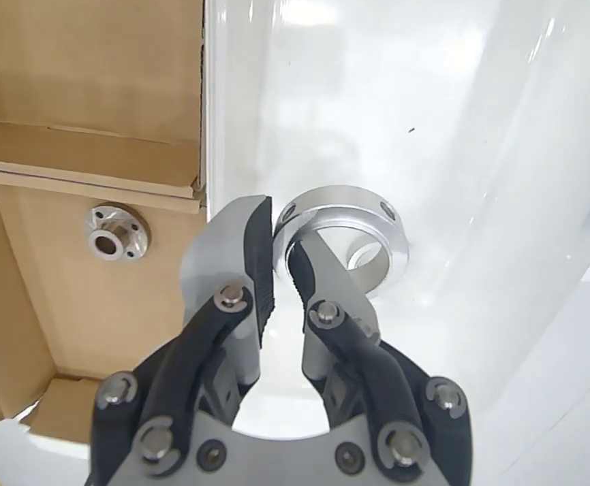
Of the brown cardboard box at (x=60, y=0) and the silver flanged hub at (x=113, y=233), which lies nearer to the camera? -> the brown cardboard box
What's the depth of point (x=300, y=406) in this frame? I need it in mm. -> 404 millimeters
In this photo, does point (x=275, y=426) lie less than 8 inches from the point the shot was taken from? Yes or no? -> no
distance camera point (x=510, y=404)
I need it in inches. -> 58.7 inches
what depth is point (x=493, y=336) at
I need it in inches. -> 13.1 inches
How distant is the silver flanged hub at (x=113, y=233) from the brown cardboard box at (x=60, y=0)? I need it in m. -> 0.161 meters
